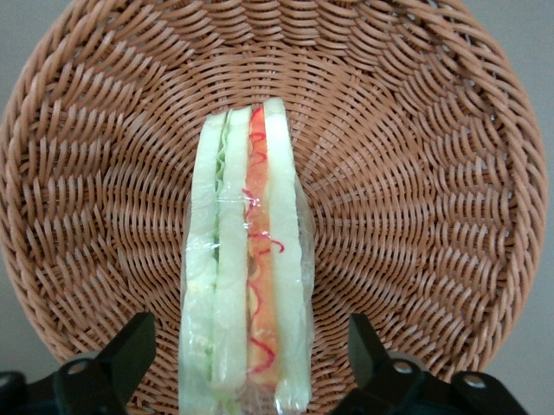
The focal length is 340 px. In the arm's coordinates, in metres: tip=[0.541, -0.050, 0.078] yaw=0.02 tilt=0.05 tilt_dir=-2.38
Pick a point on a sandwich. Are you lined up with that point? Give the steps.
Sandwich: pixel (247, 259)
Spot straight below the gripper: (254, 319)
Offset right in the picture ~ 0.000 m
Offset up in the picture ~ 0.038 m
Picture right, in the arm's axes = (cos(yaw), sin(yaw)) = (cos(0.02), sin(0.02)) = (1.000, 0.020)
Picture up, in the arm's axes = (-sin(yaw), cos(yaw)) = (-0.020, 1.000)
Move = offset right * picture right + offset up * picture up = 0.000 * (1.000, 0.020) + 0.038 * (-0.020, 1.000) = (-0.001, 0.038) m
New position = tip + move = (0.541, -0.050) + (-0.001, 0.038) = (0.540, -0.012) m
Distance to move = sqrt((-0.001)**2 + 0.038**2) = 0.038 m
Lined up (within 0.02 m)? 0.038 >= 0.02, so no
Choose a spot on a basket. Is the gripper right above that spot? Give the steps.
Basket: pixel (415, 173)
Spot straight below the gripper: (254, 319)
Offset right in the picture ~ 0.096 m
Offset up in the picture ~ 0.065 m
Picture right, in the arm's axes = (cos(yaw), sin(yaw)) = (cos(0.02), sin(0.02)) = (1.000, 0.020)
Picture up, in the arm's axes = (-sin(yaw), cos(yaw)) = (-0.020, 1.000)
Move = offset right * picture right + offset up * picture up = 0.096 * (1.000, 0.020) + 0.065 * (-0.020, 1.000) = (0.095, 0.067) m
New position = tip + move = (0.541, -0.050) + (0.095, 0.067) = (0.636, 0.017) m
Distance to move = sqrt(0.095**2 + 0.067**2) = 0.116 m
Lined up (within 0.02 m)? 0.116 >= 0.02, so no
